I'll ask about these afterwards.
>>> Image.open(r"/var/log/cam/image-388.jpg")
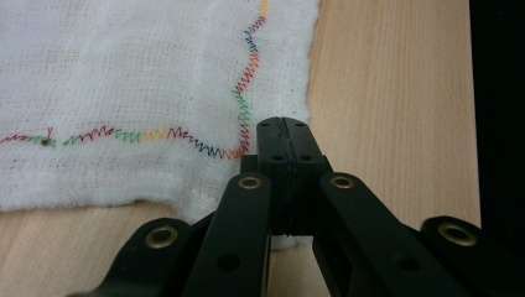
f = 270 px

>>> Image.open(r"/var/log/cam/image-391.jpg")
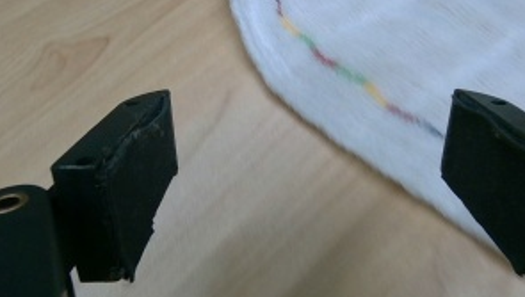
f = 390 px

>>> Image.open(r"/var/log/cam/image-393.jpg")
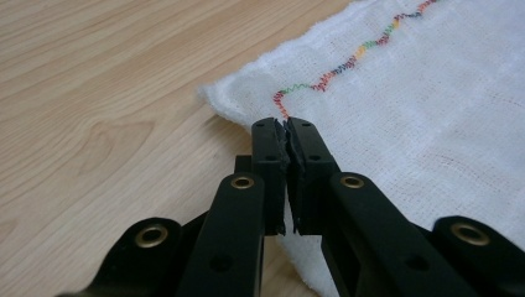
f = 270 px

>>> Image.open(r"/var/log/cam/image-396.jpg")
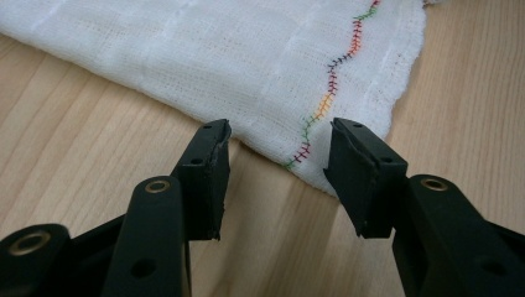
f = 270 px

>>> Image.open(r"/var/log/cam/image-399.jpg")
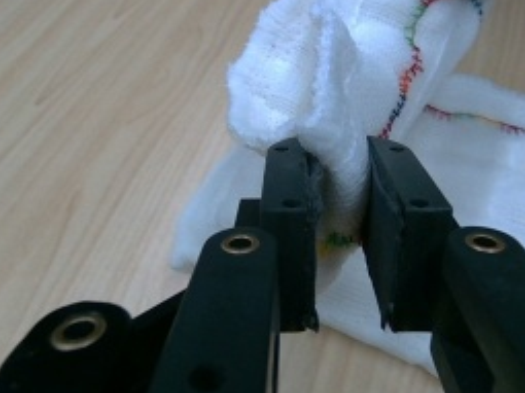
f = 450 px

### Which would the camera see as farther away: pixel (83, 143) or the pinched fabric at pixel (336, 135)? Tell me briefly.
Pixel (83, 143), I'd say.

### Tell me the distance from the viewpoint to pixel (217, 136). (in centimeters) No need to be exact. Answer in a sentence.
Its depth is about 22cm.

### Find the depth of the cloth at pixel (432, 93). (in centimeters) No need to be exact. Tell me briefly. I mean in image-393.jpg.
Looks like 15cm.

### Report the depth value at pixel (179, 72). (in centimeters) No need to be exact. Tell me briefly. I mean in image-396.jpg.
Approximately 12cm.

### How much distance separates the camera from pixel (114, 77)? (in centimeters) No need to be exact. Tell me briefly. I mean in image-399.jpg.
Around 26cm.

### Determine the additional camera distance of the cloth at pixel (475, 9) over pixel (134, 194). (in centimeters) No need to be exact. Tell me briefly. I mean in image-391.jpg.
Estimated 9cm.

